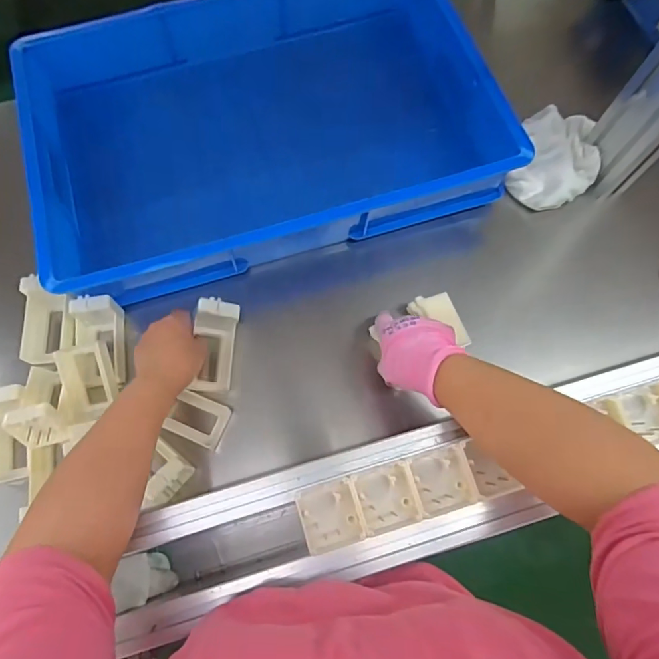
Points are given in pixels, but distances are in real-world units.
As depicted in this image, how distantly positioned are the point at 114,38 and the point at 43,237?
33.5cm

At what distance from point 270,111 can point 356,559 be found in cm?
65.2

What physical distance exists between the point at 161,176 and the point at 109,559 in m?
0.542

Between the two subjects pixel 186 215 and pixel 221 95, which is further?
pixel 221 95

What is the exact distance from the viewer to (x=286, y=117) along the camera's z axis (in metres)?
0.744

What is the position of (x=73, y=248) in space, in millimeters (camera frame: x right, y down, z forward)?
(-341, -107, 599)

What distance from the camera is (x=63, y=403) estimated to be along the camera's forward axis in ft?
1.661

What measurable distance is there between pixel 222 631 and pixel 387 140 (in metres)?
0.670

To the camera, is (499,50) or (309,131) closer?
(309,131)

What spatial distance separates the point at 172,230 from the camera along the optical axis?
0.652 m

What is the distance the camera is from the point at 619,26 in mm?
820

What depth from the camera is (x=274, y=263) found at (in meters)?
0.642

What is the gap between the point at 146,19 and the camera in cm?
66.0

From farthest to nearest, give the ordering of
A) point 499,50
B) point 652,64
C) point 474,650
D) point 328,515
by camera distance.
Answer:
point 499,50 → point 652,64 → point 328,515 → point 474,650

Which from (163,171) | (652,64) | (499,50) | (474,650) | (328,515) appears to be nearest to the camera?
(474,650)

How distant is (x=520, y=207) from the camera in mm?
681

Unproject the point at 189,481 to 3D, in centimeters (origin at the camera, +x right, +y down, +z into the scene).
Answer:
(-16.8, 18.1, 54.1)

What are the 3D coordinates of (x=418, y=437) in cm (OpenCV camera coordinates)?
(8.1, 10.0, 43.4)

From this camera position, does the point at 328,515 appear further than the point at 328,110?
No

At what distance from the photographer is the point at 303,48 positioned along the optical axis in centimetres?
76.3

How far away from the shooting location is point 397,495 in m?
0.412

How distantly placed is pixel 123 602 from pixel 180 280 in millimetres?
365

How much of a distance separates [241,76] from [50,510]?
686 millimetres
